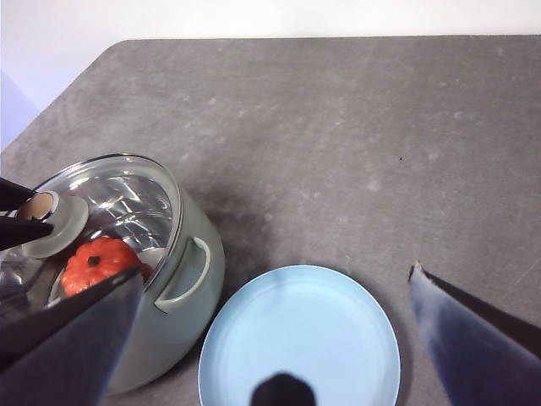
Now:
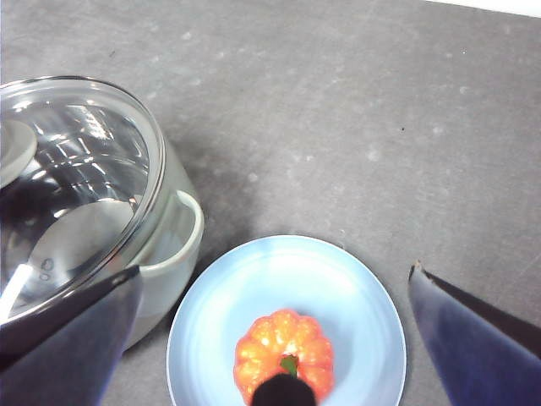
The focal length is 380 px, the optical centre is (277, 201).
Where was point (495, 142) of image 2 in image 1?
[489, 161]
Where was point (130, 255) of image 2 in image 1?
[158, 290]
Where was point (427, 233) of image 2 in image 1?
[424, 253]
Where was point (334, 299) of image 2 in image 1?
[340, 319]
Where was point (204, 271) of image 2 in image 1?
[227, 302]
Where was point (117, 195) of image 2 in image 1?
[158, 243]
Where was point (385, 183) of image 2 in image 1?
[385, 210]
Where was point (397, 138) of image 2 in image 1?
[396, 167]
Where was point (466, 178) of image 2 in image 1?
[461, 198]
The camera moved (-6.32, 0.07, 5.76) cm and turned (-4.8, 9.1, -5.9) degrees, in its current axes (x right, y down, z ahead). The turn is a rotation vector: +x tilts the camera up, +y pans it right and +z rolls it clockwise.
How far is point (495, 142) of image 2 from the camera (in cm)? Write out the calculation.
In image 1: (489, 161)
Lens distortion: small
Without the rotation = (489, 161) rotated by (4.8, -9.1, 5.9) degrees = (422, 150)
Shift in x = 422 − 495 = -73 px
Pixels from centre = 422 − 277 = 145 px
Depth = (focal length × move right − pixels from centre × move ahead) ÷ shift = (380 × (-6.32) − 145 × 5.76) ÷ (-73) = (-2401.6 − 835.2) ÷ (-73) = -3236.8 ÷ (-73) = 44.3 cm
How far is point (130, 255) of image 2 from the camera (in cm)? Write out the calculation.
In image 1: (158, 290)
Lens distortion: small
Without the rotation = (158, 290) rotated by (4.8, -9.1, 5.9) degrees = (83, 245)
Shift in x = 83 − 130 = -47 px
Pixels from centre = 83 − 277 = -194 px
Depth = (focal length × move right − pixels from centre × move ahead) ÷ shift = (380 × (-6.32) − (-194) × 5.76) ÷ (-47) = (-2401.6 − (-1117.44)) ÷ (-47) = -1284.16 ÷ (-47) = 27.3 cm
